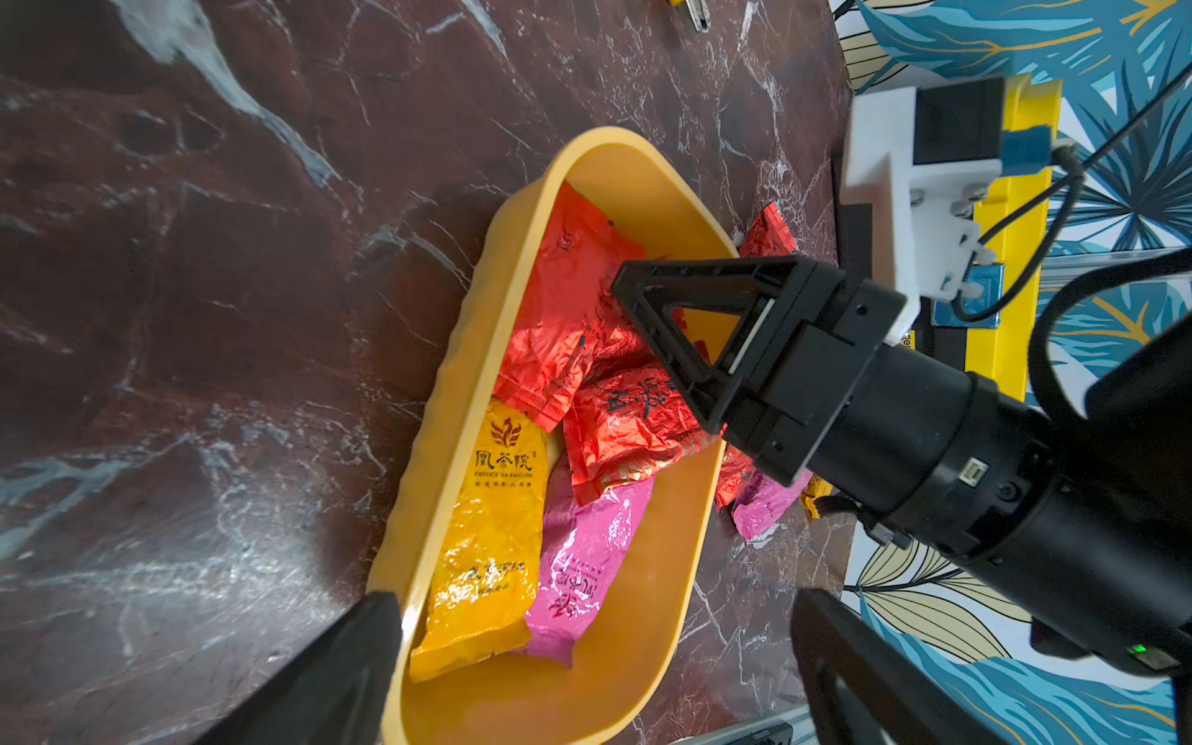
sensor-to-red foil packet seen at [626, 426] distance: 205 mm
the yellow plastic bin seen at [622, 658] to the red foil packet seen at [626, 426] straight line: 128 mm
